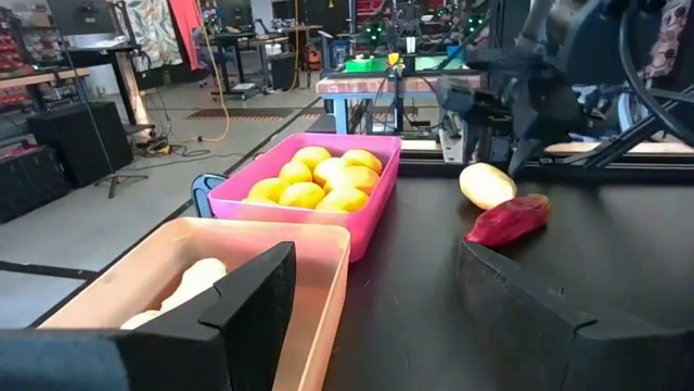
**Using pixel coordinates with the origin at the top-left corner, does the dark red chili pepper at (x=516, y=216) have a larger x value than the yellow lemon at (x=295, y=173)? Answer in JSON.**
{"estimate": "yes"}

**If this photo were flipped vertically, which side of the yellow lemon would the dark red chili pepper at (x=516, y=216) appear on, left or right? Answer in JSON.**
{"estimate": "right"}

